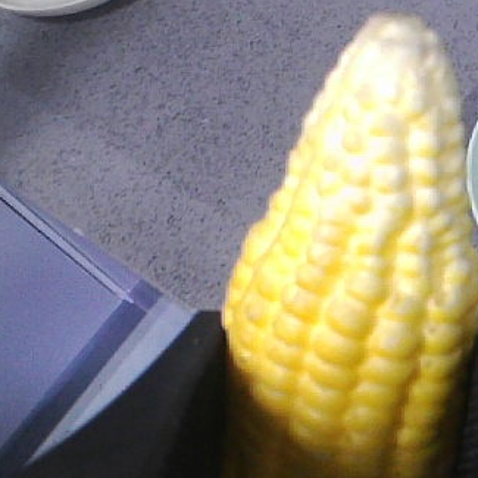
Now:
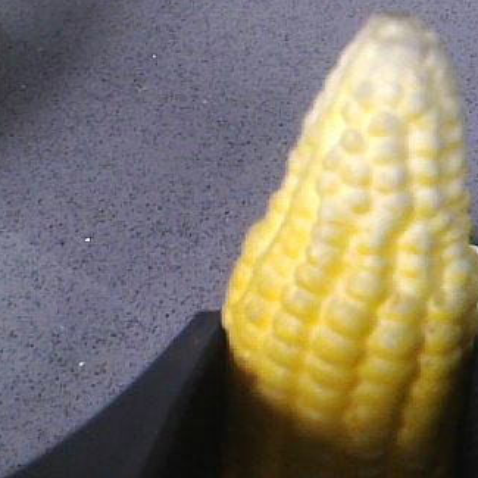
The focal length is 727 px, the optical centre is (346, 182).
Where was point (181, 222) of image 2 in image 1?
hidden
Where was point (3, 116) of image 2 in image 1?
out of view
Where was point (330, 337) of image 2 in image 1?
moved
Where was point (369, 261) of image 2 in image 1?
moved
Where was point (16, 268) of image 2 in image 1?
[222, 74]
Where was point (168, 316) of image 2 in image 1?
hidden
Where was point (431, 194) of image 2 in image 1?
moved
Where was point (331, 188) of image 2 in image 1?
moved
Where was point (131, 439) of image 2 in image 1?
on the gripper
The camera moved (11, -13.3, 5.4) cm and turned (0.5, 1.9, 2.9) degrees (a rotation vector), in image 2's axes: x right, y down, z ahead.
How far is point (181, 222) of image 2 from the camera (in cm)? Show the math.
In image 1: hidden, so can't triangulate
Estimated depth ≈ 50.5 cm
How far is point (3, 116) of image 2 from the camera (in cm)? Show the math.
In image 1: out of view, so can't triangulate
Estimated depth ≈ 58.0 cm
